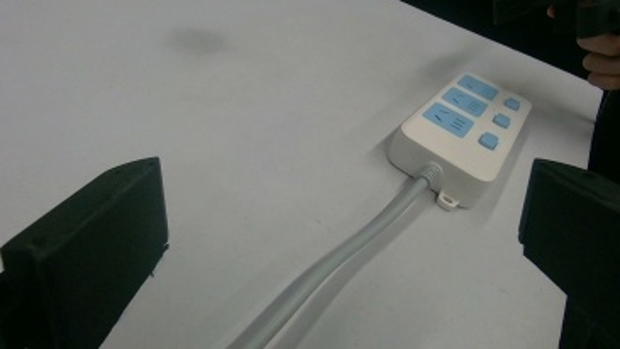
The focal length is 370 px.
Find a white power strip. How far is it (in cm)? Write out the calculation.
Location: (459, 134)
Edge pixels: (426, 103), (501, 167)
Apparent size = √((501 − 426)² + (167 − 103)²) = 99 px
True size ≈ 7.3 cm
Depth = focal length × true size ÷ apparent size = 370 × 7.3 ÷ 99 = 27.3 cm
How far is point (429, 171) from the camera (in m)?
0.243
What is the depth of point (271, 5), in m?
0.453
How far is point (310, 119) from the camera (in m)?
0.293
